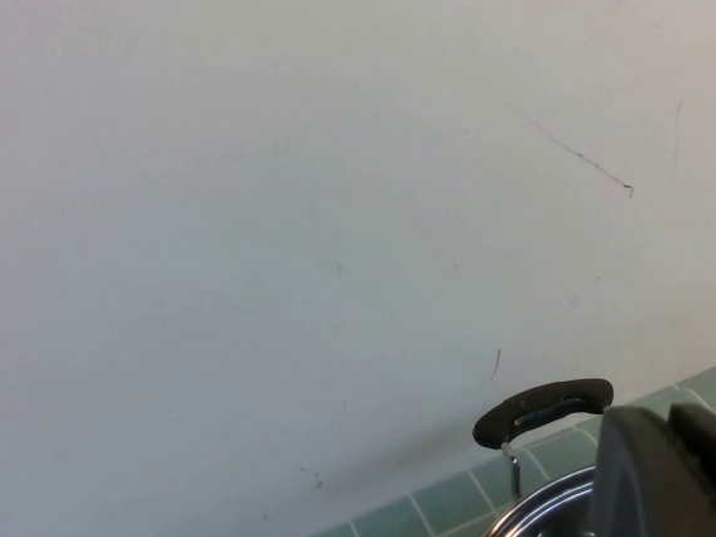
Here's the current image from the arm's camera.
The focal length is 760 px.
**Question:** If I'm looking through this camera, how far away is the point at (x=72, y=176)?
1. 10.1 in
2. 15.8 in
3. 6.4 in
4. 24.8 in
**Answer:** 2

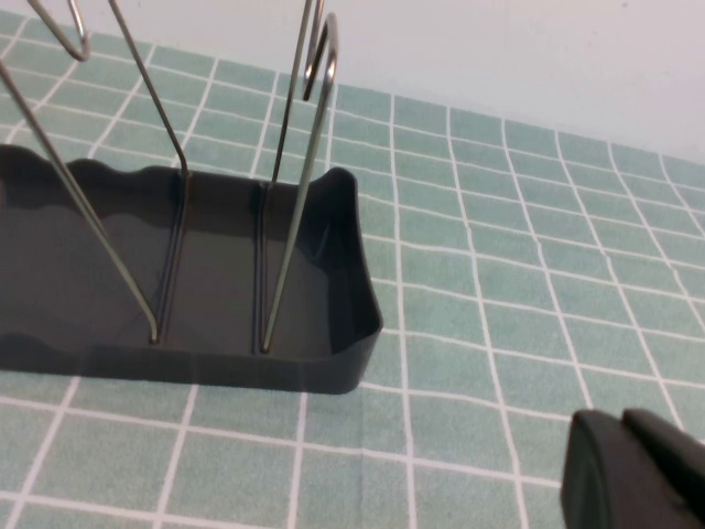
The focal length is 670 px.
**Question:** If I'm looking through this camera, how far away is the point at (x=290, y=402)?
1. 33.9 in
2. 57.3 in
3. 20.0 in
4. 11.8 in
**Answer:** 4

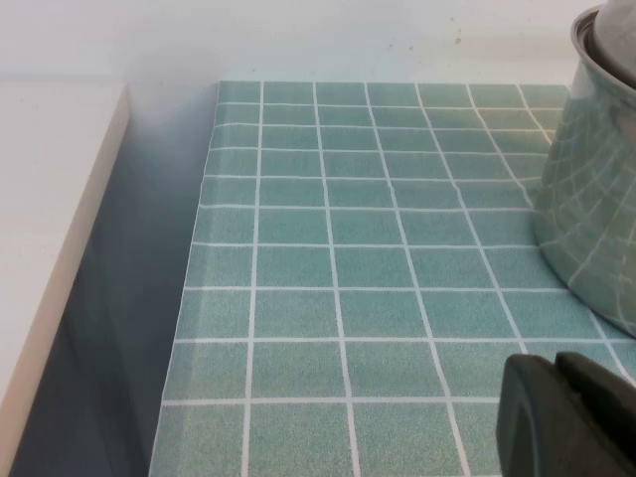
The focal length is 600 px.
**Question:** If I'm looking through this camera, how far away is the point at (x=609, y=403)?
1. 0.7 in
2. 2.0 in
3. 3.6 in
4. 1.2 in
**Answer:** 3

